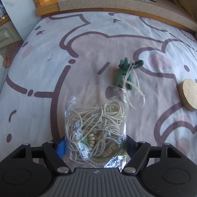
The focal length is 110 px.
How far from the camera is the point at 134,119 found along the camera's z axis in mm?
162

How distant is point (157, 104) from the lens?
0.170 meters

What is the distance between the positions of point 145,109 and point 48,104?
157mm

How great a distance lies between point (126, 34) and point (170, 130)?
0.229 meters

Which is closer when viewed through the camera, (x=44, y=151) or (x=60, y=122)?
(x=44, y=151)

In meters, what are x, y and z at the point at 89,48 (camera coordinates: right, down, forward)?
(-0.018, -0.103, 0.218)

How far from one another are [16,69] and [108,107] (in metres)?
0.235

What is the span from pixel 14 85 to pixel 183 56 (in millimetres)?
415

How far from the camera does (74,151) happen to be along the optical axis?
4.50 inches

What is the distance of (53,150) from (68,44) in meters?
0.220

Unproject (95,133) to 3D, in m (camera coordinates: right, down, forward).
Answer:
(-0.003, 0.038, 0.119)

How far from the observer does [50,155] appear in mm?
72

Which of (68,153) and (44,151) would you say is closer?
(44,151)

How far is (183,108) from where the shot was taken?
16.7cm

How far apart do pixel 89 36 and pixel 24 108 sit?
0.203 meters

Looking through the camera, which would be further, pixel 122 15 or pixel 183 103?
pixel 122 15

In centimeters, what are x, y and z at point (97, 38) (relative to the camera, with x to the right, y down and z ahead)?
(-0.1, -13.5, 23.1)

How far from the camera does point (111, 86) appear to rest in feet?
0.593

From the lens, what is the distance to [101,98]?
0.173 m

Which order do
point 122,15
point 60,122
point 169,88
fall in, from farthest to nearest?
point 122,15, point 169,88, point 60,122

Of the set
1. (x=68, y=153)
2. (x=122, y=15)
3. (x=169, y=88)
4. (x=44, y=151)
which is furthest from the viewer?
(x=122, y=15)

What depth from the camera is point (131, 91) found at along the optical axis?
7.04 inches

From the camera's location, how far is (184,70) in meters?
0.204
